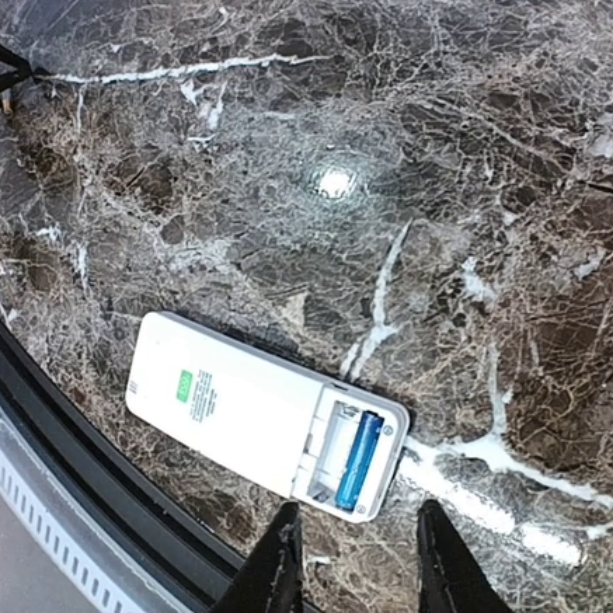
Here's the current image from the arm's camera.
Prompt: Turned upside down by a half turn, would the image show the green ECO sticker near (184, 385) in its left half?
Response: no

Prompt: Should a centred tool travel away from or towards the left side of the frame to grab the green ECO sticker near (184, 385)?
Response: towards

